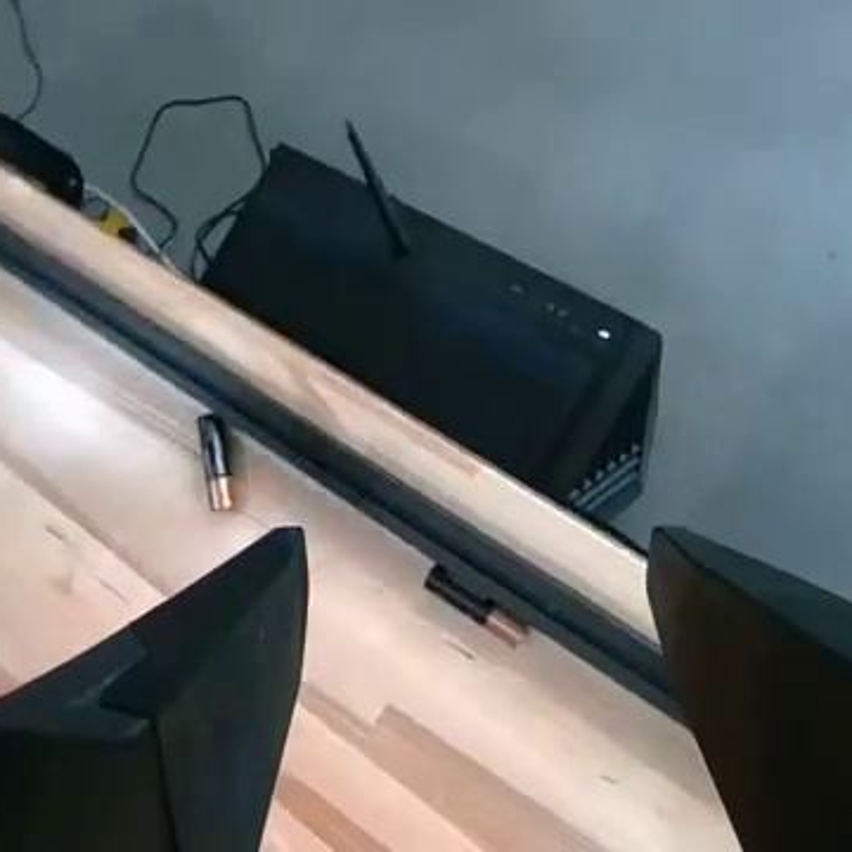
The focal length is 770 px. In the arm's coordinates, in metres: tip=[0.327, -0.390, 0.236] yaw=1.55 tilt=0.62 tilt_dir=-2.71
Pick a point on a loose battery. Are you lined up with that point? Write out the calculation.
Loose battery: pixel (214, 460)
Where the gripper would land if lowered vertically: (604, 567)
Error right in the picture ≈ -0.186 m
Error up in the picture ≈ 0.051 m
Picture right, in the arm's axes = (cos(yaw), sin(yaw)) = (cos(1.55), sin(1.55)) = (0.021, 1.000)
Picture up, in the arm's axes = (-sin(yaw), cos(yaw)) = (-1.000, 0.021)
Move = error right × picture right + error up × picture up = -0.186 × (0.021, 1.000) + 0.051 × (-1.000, 0.021) = (-0.055, -0.185) m
New position = tip + move = (0.327, -0.390) + (-0.055, -0.185) = (0.272, -0.575) m
Distance to move = √((-0.055)² + (-0.185)²) = 0.193 m
Lined up (within 0.02 m)? 0.193 ≥ 0.02, so no
